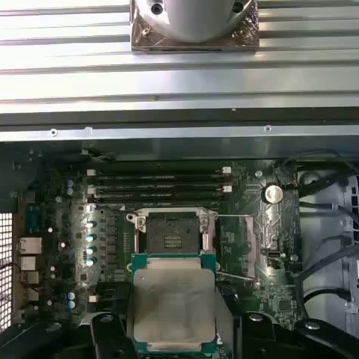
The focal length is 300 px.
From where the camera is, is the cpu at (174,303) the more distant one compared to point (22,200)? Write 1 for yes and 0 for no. 0
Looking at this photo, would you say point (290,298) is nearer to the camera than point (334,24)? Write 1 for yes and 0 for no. 1
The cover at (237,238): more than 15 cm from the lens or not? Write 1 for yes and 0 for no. 1
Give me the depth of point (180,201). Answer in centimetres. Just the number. 33.4
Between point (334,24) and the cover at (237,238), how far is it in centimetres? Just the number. 29.4
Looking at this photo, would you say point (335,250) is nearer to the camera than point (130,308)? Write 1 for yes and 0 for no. 0
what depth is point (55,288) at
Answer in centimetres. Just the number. 31.6
